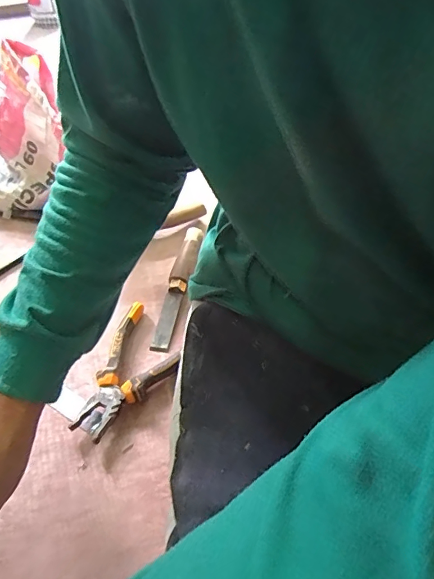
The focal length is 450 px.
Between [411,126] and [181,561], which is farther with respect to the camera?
[181,561]

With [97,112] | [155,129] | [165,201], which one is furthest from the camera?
[165,201]

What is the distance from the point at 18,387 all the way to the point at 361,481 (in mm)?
262

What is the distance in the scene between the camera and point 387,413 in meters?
0.157

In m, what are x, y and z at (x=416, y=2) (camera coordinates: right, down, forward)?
(0.070, -0.101, 0.158)

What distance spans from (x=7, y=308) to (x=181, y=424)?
0.172 m

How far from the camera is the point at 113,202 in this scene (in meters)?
0.379

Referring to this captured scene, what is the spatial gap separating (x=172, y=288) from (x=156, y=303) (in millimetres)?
32

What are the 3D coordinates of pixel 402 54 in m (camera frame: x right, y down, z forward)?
(0.071, -0.090, 0.170)

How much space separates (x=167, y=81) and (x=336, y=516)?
24.0 centimetres

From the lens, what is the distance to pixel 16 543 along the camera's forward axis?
0.429 meters

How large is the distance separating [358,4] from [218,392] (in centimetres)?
25.7

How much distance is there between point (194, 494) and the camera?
302 millimetres

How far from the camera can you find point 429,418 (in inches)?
5.43

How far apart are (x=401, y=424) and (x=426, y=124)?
113 millimetres

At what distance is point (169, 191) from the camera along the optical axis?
417 millimetres

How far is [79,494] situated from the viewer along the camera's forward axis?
0.456 metres

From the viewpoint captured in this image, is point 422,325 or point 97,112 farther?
point 97,112

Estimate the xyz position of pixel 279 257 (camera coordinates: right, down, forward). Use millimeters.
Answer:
(42, -21, 298)

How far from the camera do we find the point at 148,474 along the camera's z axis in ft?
1.526

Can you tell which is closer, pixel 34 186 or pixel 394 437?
pixel 394 437

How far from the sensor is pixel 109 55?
300 millimetres

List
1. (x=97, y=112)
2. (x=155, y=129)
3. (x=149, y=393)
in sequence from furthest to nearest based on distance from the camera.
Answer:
(x=149, y=393)
(x=155, y=129)
(x=97, y=112)
